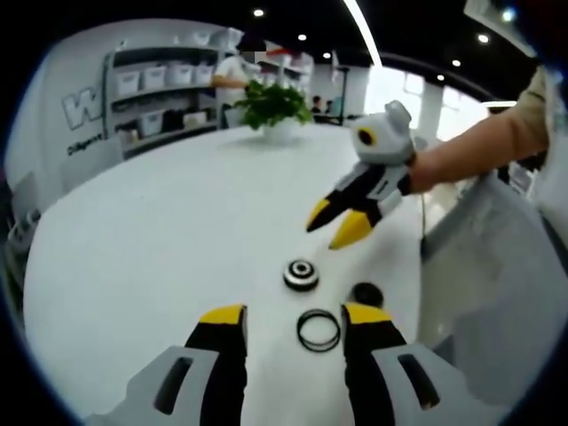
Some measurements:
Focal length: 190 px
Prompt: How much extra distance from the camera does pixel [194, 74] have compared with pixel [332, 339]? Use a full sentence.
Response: With pixel [332, 339] set to zero depth, pixel [194, 74] sits at 134.3 centimeters.

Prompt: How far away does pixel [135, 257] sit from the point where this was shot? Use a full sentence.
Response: The picture puts pixel [135, 257] at a depth of 21.9 centimeters.

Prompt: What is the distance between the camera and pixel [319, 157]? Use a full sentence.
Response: The camera sees pixel [319, 157] at a depth of 66.4 centimeters.

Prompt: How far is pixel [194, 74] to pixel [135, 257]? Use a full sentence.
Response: As the crow flies, pixel [194, 74] to pixel [135, 257] is 231.4 centimeters.

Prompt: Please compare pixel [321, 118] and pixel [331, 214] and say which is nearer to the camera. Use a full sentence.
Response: Measured from the camera, the closer of pixel [321, 118] and pixel [331, 214] is pixel [331, 214].

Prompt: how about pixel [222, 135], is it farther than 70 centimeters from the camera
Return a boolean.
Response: true

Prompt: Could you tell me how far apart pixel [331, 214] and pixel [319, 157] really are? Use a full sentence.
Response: In the real scene, pixel [331, 214] and pixel [319, 157] are separated by 48.2 centimeters, point to point.

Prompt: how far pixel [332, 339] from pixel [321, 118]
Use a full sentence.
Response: The distance of pixel [332, 339] from pixel [321, 118] is about 237.4 centimeters.

